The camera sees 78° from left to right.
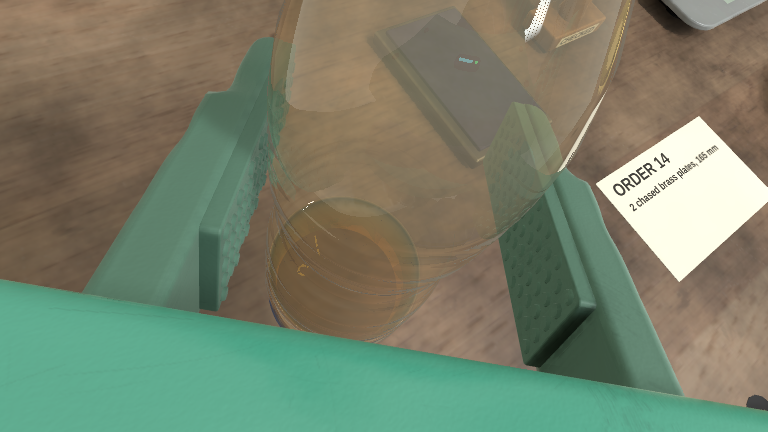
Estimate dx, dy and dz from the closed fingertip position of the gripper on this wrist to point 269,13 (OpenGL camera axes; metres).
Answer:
(-0.077, 0.093, -0.163)

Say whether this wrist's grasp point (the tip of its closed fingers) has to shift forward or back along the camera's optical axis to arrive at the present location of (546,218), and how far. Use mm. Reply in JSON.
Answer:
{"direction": "back", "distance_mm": 42}

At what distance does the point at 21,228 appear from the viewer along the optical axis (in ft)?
0.706

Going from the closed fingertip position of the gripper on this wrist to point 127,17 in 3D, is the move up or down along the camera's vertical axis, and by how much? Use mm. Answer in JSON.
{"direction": "up", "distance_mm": 79}

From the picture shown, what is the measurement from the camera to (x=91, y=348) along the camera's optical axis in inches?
1.68

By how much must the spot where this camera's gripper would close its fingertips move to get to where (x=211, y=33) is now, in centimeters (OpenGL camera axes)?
(-10.8, 7.4, -14.6)

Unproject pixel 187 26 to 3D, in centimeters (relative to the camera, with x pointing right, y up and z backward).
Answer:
(-11.7, 11.3, -28.5)

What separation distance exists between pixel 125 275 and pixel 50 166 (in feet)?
0.698

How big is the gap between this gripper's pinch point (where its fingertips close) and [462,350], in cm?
14.6

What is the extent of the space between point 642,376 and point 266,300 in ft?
0.596

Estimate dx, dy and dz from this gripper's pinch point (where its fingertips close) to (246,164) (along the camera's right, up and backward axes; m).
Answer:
(-0.029, -0.027, 0.056)

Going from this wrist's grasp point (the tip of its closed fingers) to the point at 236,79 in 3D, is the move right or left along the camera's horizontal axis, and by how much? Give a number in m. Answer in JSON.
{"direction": "left", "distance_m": 0.037}

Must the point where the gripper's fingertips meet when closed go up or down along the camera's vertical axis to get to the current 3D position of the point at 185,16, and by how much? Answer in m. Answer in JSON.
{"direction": "up", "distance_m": 0.084}

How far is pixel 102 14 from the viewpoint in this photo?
0.275 meters

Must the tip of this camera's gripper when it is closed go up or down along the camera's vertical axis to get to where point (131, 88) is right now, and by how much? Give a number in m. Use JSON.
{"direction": "up", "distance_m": 0.033}

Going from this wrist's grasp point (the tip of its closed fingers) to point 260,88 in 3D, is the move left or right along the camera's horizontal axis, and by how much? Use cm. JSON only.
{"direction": "left", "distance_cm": 3.1}

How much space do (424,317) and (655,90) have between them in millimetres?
265

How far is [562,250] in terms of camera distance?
91 millimetres

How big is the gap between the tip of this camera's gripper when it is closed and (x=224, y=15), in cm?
20.5

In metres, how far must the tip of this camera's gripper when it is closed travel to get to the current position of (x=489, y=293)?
0.147
